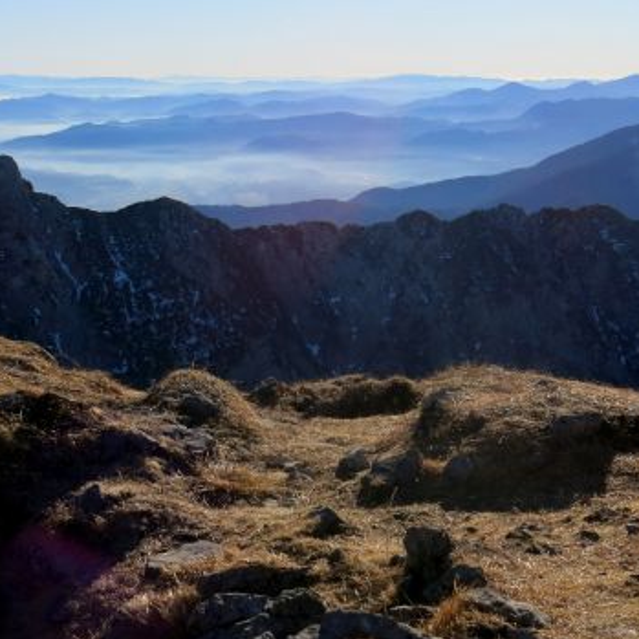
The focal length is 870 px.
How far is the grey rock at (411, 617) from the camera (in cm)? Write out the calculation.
Edges: (386, 613), (434, 614)
Physical size ≈ 36.8 cm
Size in the image = √((434 - 386)² + (614 - 613)²) = 48 px
Distance from the camera = focal length · physical size / size in the image = 870 · 36.8 / 48 = 667.0 cm
